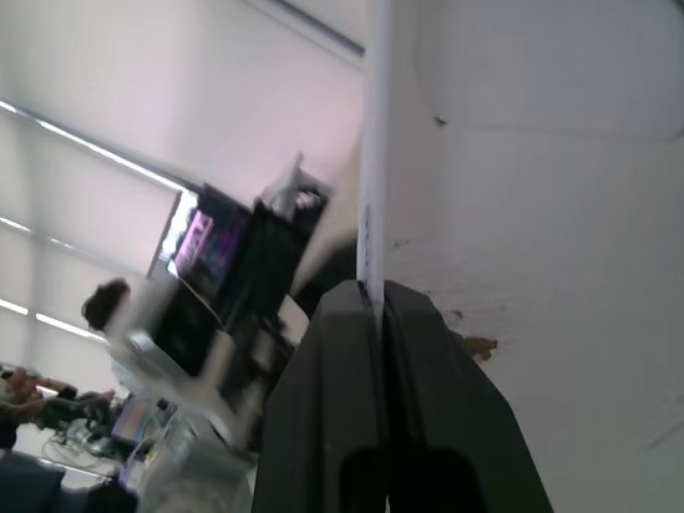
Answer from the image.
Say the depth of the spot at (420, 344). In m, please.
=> roughly 0.072 m
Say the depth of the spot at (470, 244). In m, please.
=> roughly 0.118 m
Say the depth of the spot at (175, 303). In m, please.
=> roughly 0.231 m
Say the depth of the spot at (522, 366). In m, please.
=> roughly 0.114 m
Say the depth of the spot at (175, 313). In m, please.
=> roughly 0.229 m
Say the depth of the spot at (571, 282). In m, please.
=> roughly 0.120 m
